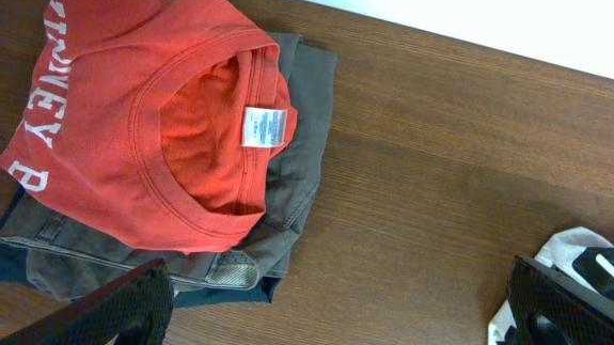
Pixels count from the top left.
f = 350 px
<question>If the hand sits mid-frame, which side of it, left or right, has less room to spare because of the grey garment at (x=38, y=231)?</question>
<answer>left</answer>
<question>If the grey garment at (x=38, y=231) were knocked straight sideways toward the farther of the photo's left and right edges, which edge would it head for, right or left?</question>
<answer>right</answer>
